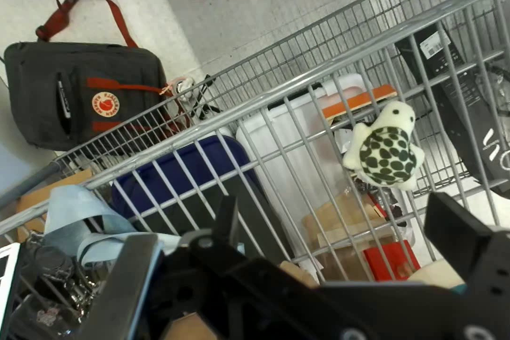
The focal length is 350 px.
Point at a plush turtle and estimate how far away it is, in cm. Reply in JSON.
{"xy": [386, 153], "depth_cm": 24.7}
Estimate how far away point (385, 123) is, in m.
0.254
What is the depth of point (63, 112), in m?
0.859
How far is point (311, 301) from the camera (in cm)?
8.4
